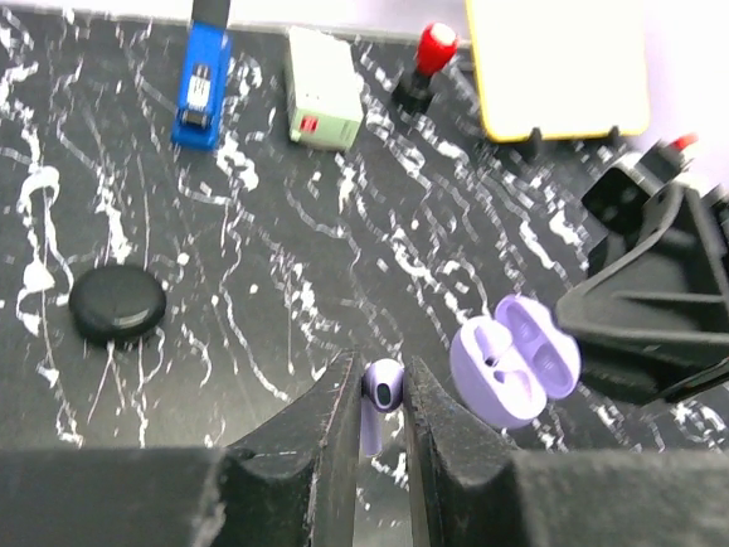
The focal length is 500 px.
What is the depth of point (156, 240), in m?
0.320
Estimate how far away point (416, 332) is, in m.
0.361
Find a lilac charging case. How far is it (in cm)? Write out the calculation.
Pixel: (515, 362)
Endpoints: (480, 316), (544, 407)
Size in pixels = √((544 − 480)² + (407 − 316)²) = 111 px
Actual size ≈ 4.5 cm
Distance from the camera = focal length × actual size / size in pixels = 500 × 4.5 / 111 = 20.3 cm
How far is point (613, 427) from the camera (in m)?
0.384
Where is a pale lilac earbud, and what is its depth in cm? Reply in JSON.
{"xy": [380, 385], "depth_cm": 13.9}
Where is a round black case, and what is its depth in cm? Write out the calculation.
Pixel: (117, 303)
Endpoints: (110, 265), (125, 342)
Size in pixels = √((125 − 110)² + (342 − 265)²) = 78 px
Actual size ≈ 4.6 cm
Distance from the camera = focal length × actual size / size in pixels = 500 × 4.6 / 78 = 29.5 cm
